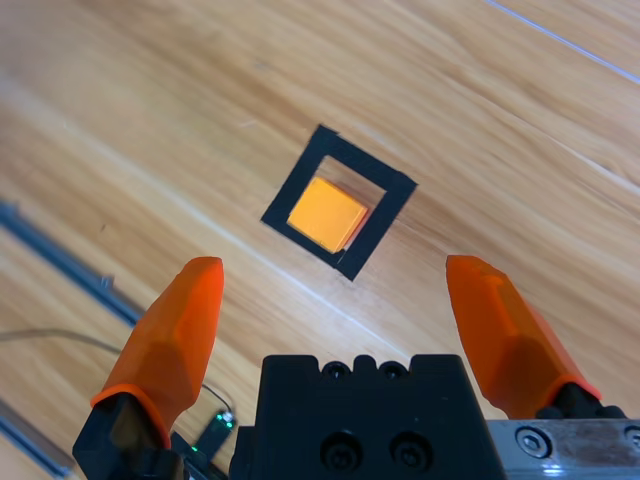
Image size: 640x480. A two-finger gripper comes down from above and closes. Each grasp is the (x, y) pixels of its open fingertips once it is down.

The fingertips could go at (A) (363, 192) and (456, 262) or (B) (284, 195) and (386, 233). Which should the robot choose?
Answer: B

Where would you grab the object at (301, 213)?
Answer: [[298, 193], [367, 239]]

